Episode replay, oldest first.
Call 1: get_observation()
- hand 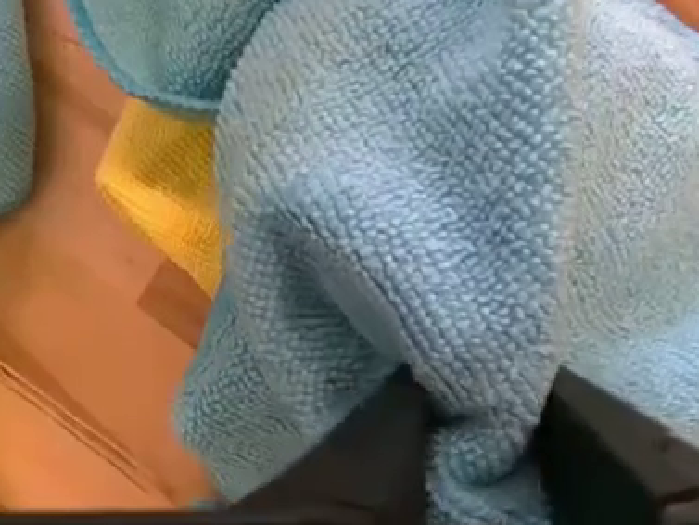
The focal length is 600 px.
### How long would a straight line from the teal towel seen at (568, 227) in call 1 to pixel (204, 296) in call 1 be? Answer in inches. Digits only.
5.1

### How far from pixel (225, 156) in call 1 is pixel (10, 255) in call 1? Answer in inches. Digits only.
4.8

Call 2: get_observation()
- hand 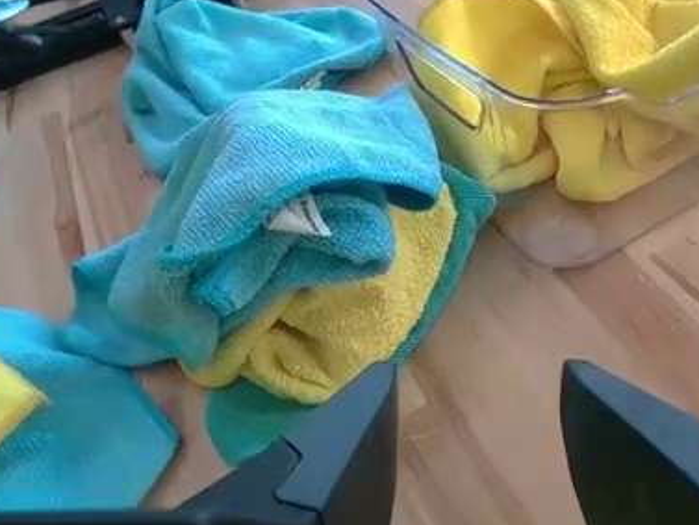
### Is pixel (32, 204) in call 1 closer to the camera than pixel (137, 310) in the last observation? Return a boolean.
true

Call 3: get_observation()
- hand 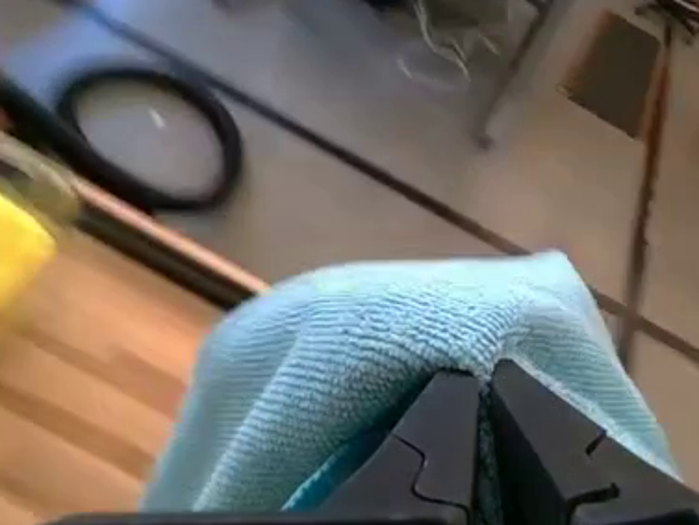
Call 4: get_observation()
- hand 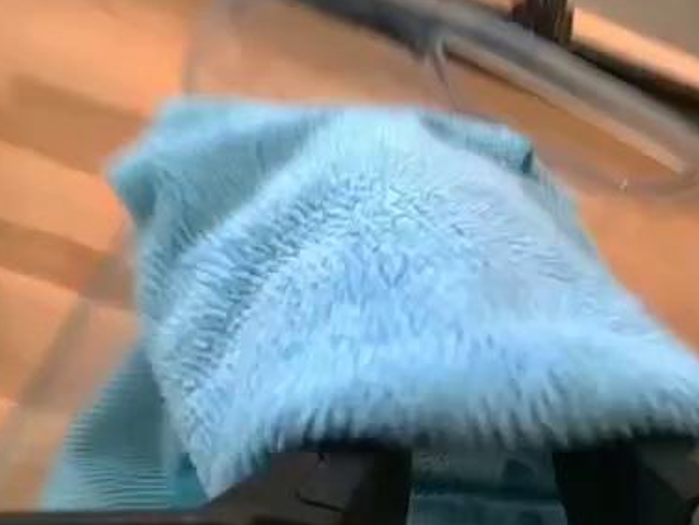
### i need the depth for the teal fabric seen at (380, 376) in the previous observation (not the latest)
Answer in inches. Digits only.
3.9

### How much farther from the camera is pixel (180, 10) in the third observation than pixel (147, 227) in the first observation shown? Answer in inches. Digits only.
86.1

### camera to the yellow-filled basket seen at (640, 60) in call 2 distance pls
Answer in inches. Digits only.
11.6

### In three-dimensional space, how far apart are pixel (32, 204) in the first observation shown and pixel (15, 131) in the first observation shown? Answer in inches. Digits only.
0.9

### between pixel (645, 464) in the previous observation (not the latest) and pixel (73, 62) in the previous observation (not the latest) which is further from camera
pixel (73, 62) in the previous observation (not the latest)

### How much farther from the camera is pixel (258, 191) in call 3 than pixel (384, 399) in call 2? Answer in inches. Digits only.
69.1

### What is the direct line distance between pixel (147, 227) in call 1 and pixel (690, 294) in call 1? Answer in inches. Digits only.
5.1

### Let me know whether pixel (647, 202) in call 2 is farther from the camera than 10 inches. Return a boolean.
true

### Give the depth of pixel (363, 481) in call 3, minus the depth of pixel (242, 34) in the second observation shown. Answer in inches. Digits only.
-17.1

